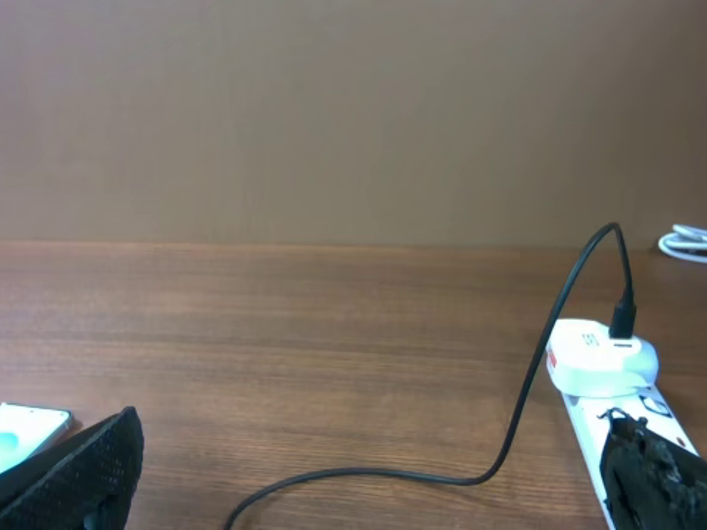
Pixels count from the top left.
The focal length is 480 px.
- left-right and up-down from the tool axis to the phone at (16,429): Left: 25.8 cm and down: 17.8 cm.
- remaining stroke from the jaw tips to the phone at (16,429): 18.6 cm.
